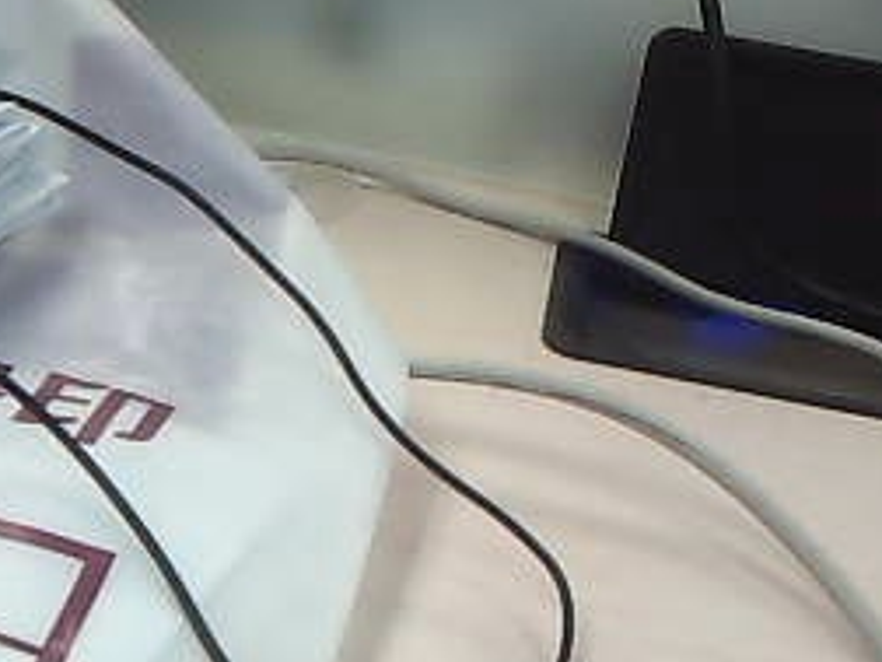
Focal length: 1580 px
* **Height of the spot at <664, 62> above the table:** 2.5 inches
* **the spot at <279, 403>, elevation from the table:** 1.1 inches
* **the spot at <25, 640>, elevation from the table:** 0.9 inches
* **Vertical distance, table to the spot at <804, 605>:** 0.0 inches
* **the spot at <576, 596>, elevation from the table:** 0.0 inches
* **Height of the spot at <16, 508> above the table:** 1.1 inches
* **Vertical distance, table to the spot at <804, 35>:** 3.1 inches
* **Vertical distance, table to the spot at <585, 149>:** 0.7 inches
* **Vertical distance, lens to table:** 9.3 inches
